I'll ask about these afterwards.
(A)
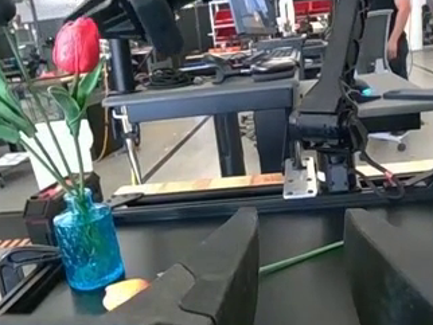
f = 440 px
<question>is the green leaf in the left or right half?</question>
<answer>left</answer>
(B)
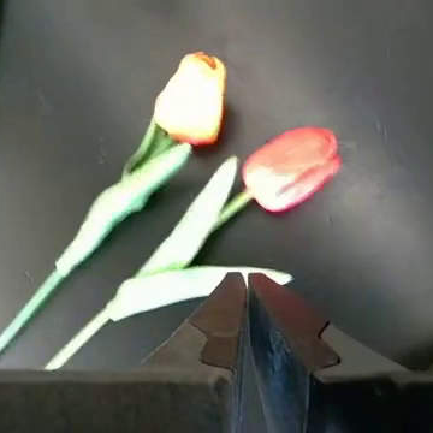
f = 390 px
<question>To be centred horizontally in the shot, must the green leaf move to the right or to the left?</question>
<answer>right</answer>
